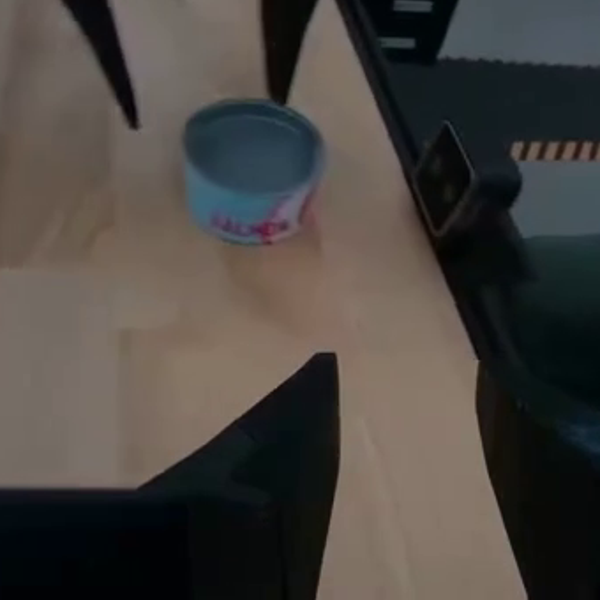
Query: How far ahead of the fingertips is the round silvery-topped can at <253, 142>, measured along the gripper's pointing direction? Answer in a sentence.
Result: In the gripper's forward direction, the gap from the tips to the round silvery-topped can at <253, 142> measures 7.2 inches.
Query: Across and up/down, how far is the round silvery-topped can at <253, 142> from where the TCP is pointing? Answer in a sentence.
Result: To point right at the round silvery-topped can at <253, 142>, I need to shift 2.5 inches to the left and 1.1 inches up.
